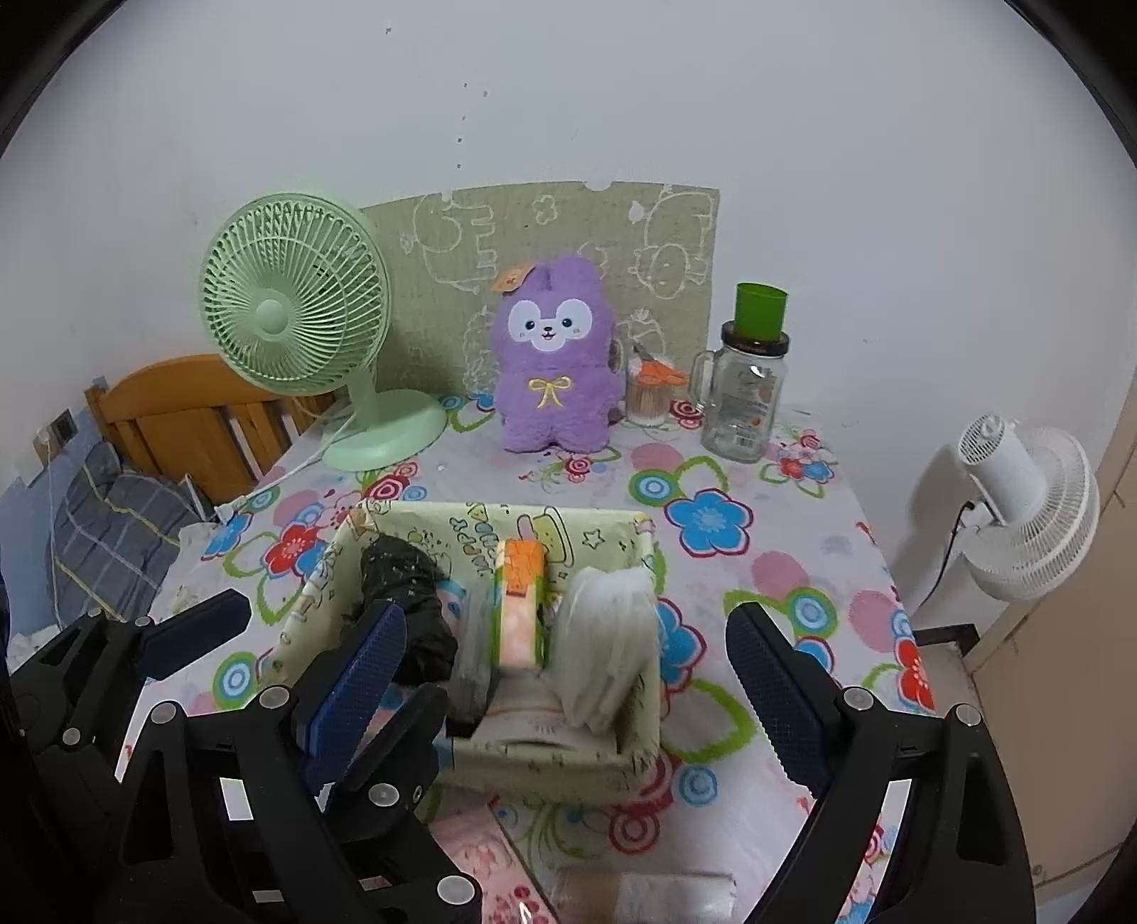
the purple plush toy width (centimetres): 12.0
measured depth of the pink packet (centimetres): 18.5
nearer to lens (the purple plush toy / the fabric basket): fabric basket
